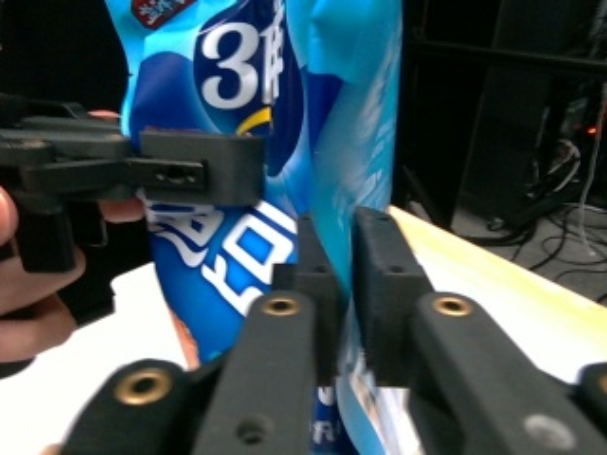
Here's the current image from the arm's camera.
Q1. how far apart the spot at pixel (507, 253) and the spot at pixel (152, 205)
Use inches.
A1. Looks like 63.6 in.

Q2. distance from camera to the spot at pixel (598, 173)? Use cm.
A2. Depth: 169.1 cm.

